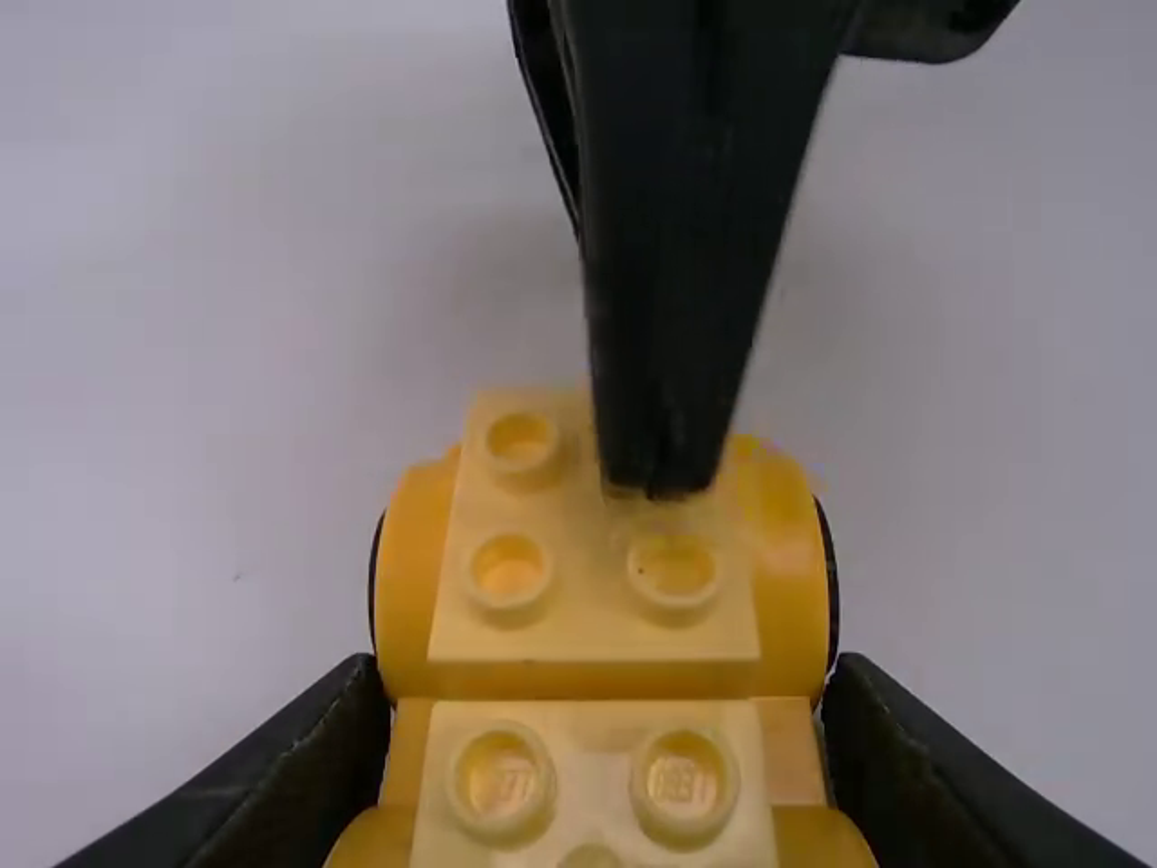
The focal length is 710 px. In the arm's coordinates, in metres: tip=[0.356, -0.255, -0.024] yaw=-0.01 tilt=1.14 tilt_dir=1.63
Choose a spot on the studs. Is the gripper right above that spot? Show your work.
Studs: pixel (510, 572)
Going straight down, the gripper lands at: (597, 697)
Error right in the picture: about -0.005 m
Error up in the picture: about 0.004 m
Picture right, in the arm's axes = (cos(yaw), sin(yaw)) = (cos(-0.01), sin(-0.01)) = (1.000, -0.010)
Picture up, in the arm's axes = (-sin(yaw), cos(yaw)) = (0.010, 1.000)
Move = error right * picture right + error up * picture up = -0.005 * (1.000, -0.010) + 0.004 * (0.010, 1.000) = (-0.005, 0.004) m
New position = tip + move = (0.356, -0.255) + (-0.005, 0.004) = (0.351, -0.251) m
Length of the move = sqrt((-0.005)^2 + 0.004^2) = 0.006 m
Lined up (within 0.02 m)? 0.006 < 0.02, so yes
